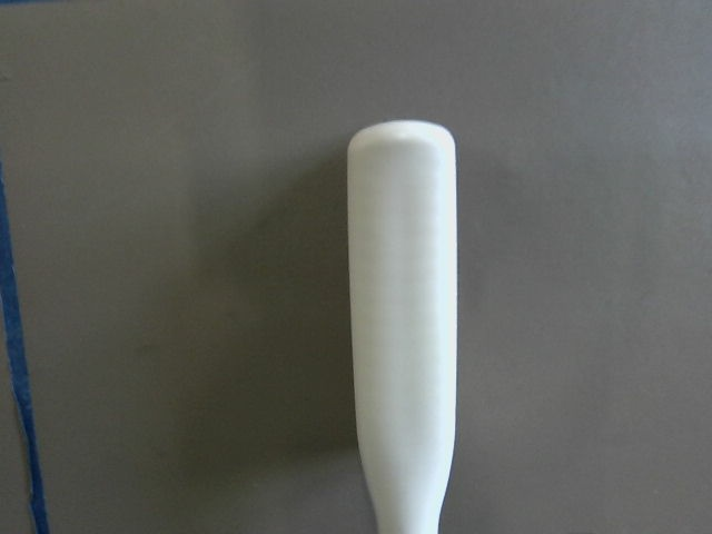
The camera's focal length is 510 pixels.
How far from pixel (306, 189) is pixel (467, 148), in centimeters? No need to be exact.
8
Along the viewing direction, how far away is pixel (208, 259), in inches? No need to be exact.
10
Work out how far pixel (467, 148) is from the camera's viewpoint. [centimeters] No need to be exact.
24
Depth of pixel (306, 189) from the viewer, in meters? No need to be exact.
0.25
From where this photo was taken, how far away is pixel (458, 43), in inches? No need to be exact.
9
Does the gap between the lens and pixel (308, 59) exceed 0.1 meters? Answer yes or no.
Yes.
